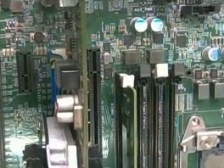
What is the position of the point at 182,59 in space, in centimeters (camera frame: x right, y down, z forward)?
(4.4, -1.6, 22.3)

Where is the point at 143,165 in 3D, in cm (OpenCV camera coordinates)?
(1.9, 5.3, 23.1)

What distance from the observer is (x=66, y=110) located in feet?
0.441

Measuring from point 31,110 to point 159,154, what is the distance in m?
0.088

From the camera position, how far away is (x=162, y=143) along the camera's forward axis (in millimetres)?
231

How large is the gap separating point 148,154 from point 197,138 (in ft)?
0.107

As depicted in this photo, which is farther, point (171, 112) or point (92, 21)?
point (171, 112)

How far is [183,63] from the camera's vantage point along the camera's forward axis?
8.83 inches

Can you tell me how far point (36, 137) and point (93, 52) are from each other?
6.6 cm

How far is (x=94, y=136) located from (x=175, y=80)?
0.196 feet

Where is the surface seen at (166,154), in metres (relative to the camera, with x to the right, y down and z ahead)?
(0.034, 0.045, 0.232)

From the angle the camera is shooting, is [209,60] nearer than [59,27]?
No

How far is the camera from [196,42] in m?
0.223

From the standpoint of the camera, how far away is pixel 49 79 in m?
0.207

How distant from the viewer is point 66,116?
0.442 ft

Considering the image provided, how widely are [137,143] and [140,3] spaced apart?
88 millimetres

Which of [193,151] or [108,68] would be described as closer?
[108,68]

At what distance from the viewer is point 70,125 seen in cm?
13.6

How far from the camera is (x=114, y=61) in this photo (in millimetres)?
213

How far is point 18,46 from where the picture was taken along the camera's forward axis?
19.8 centimetres

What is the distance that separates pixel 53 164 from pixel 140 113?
0.104 m
